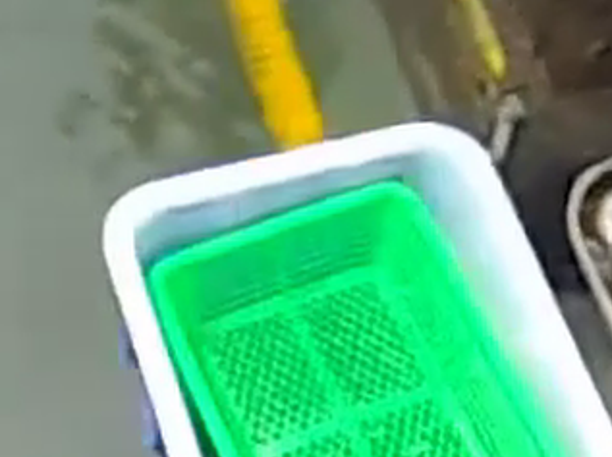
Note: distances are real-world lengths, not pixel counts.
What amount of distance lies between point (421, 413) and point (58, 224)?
15.17 inches

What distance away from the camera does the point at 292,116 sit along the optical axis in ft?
5.423

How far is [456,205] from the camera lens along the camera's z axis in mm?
1402

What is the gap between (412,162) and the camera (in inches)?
56.15

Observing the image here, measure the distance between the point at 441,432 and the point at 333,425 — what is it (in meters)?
0.100

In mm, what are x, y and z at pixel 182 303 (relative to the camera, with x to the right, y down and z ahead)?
(-108, 66, 1355)

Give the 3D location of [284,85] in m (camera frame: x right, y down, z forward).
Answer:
(-0.023, -0.152, 1.658)

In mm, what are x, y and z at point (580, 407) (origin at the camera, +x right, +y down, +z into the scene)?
(229, 150, 1303)

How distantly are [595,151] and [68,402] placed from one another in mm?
528

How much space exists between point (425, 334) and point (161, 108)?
1.249 ft

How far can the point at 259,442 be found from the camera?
136.7 centimetres

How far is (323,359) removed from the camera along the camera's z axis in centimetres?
142.5

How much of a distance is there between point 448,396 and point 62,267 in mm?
380

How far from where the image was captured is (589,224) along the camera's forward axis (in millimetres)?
1384

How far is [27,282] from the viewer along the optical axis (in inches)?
57.41

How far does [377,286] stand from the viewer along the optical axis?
144.8 cm

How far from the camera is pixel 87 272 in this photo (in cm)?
143.8
